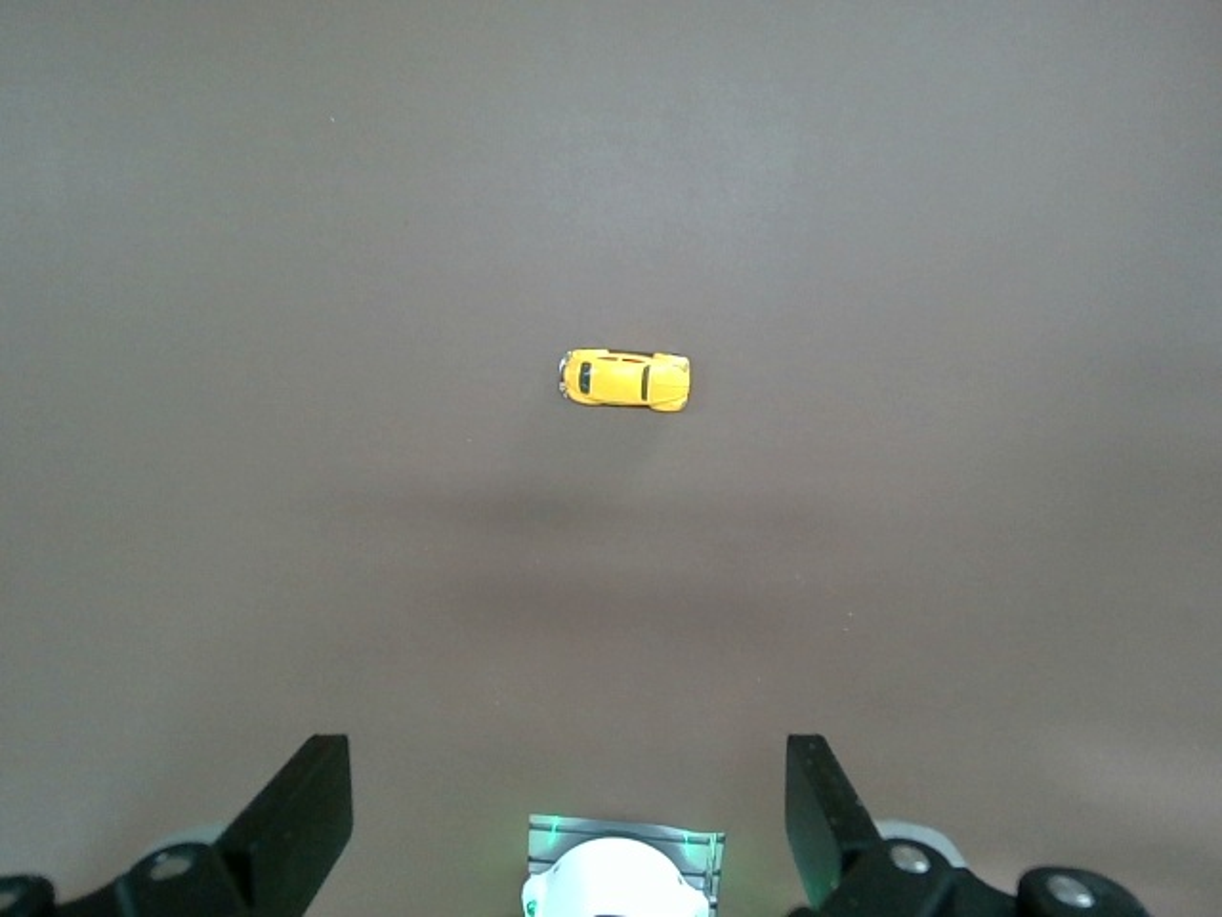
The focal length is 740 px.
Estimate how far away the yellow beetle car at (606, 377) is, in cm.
62.3
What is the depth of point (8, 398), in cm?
66.5
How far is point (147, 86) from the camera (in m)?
0.604
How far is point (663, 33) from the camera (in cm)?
57.9
